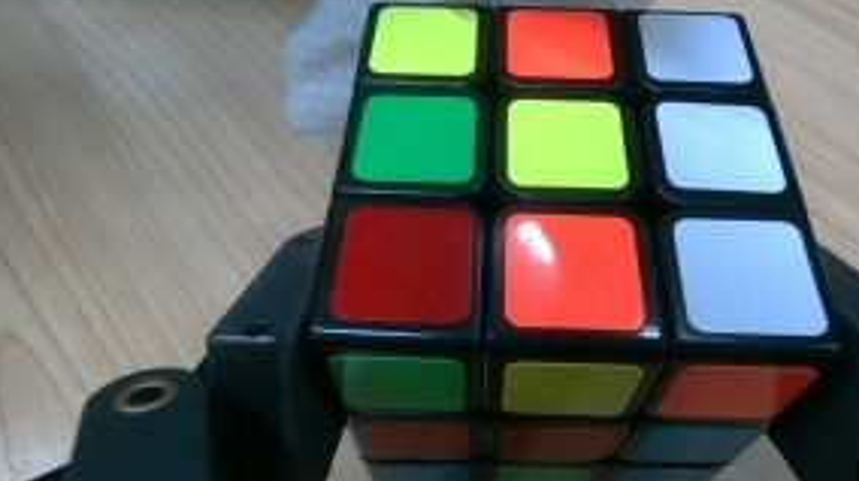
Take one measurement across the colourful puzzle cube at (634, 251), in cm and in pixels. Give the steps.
True size ≈ 5.7 cm
Opposite edges: (323, 245), (816, 255)
Size in the image = √((816 − 323)² + (255 − 245)²) = 493 px
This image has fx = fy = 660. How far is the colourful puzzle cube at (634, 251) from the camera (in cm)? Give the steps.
Distance from the camera = focal length × true size ÷ size in the image = 660 × 5.7 ÷ 493 = 7.6 cm
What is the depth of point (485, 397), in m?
0.077
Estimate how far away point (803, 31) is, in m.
0.232
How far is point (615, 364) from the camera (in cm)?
7.1
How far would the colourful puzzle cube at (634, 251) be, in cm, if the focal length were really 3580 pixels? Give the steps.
Distance from the camera = focal length × true size ÷ size in the image = 3580 × 5.7 ÷ 493 = 41.4 cm
